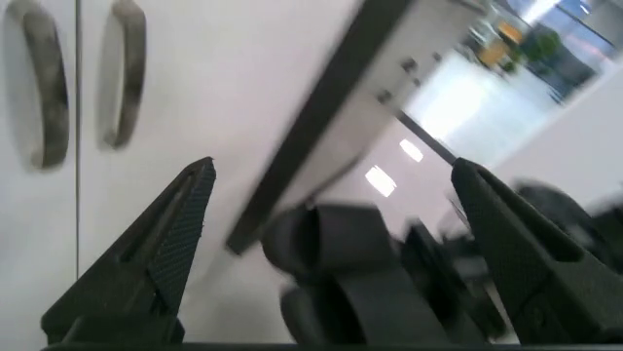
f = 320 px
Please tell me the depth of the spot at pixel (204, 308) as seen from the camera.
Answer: 81.1 cm
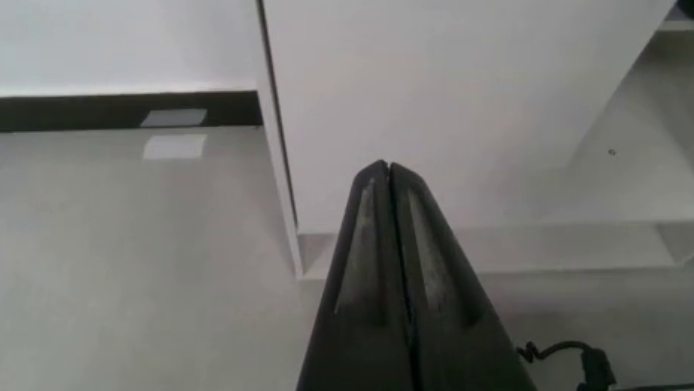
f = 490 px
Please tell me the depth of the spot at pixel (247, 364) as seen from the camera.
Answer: 58.2 cm
